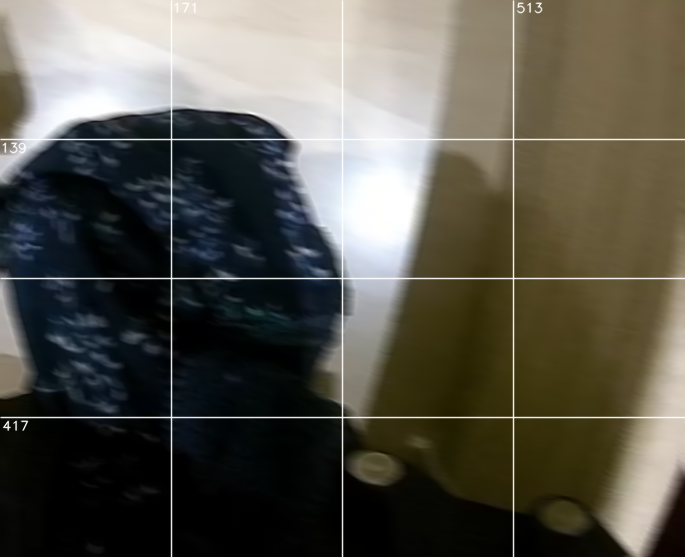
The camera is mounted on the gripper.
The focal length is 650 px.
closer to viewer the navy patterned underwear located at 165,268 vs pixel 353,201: The navy patterned underwear located at 165,268.
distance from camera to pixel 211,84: 14.1 cm.
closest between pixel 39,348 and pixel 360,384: Pixel 39,348.
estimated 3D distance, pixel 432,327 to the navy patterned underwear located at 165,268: 8.3 cm.
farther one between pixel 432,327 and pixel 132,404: Pixel 432,327.
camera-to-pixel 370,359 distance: 15.9 cm.
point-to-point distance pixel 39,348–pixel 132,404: 1.7 cm.
